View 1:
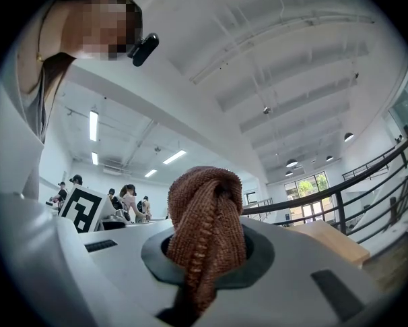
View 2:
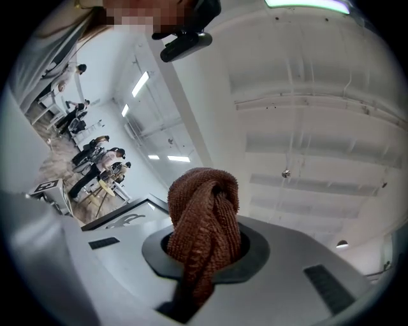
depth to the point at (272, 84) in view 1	1.98 metres
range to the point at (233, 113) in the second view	1.93 metres
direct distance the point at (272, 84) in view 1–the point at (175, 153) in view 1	3.74 metres
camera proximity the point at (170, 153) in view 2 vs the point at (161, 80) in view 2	the point at (161, 80) in view 2
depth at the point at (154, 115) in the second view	3.66 metres
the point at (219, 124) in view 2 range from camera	1.55 metres
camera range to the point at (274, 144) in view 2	2.17 metres
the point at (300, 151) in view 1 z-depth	4.85 metres
